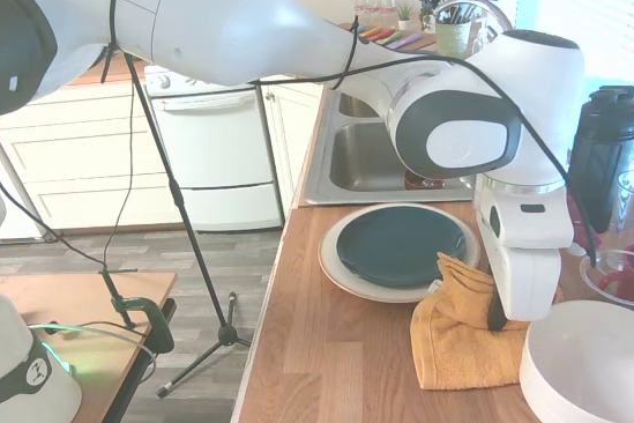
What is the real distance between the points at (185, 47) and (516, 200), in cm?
32.5
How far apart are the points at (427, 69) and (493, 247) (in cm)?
21.1
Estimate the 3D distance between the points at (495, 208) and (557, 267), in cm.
7.4
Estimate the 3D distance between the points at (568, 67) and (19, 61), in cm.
42.8
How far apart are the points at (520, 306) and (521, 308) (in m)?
0.002
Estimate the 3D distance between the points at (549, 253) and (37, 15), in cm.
45.9
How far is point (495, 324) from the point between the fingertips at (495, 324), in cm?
1.3
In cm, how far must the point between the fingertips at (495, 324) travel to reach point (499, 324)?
1.3
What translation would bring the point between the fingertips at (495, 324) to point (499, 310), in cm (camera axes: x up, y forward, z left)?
2.4, -2.9, 0.7
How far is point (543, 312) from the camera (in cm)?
41.9
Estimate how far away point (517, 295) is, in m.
0.42
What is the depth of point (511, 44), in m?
0.38
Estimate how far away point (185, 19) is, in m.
0.34
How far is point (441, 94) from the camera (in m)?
0.38
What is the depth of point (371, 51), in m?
0.48
